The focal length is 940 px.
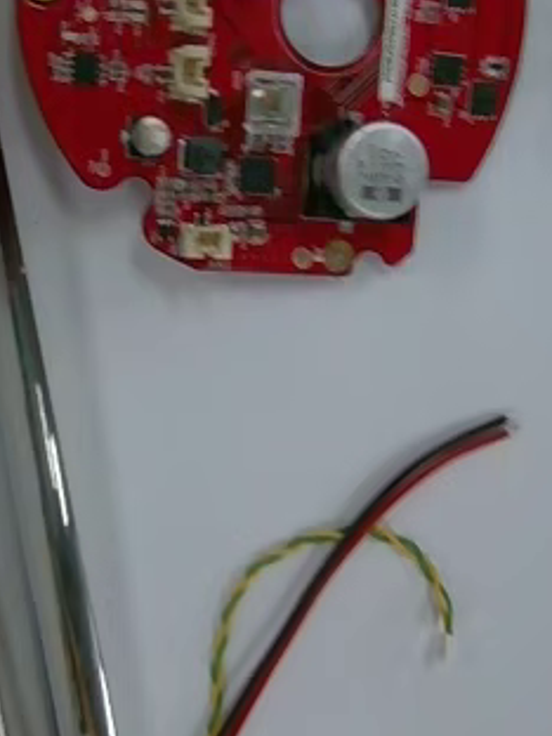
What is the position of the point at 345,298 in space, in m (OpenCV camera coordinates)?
(0.013, -0.013, 0.184)

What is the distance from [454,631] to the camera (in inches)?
7.80

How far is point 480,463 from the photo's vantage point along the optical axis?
7.59 inches

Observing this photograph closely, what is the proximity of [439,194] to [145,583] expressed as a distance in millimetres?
97

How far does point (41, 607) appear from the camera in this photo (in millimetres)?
181

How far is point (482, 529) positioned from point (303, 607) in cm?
4.1

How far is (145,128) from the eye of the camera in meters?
0.162

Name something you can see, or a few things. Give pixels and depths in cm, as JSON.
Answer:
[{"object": "round red circuit board", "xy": [277, 3], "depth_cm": 16.6}]

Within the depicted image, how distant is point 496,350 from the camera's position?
189mm

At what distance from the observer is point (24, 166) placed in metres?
0.173

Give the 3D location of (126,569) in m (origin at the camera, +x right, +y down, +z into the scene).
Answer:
(-0.031, 0.042, 0.188)

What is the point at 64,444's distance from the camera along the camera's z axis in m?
0.183

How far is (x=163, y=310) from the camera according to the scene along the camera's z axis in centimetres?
18.0

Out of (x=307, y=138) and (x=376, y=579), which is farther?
(x=376, y=579)

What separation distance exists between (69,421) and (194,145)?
0.058m

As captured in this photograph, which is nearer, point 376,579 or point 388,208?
point 388,208

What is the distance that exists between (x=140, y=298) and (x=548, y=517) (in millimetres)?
96
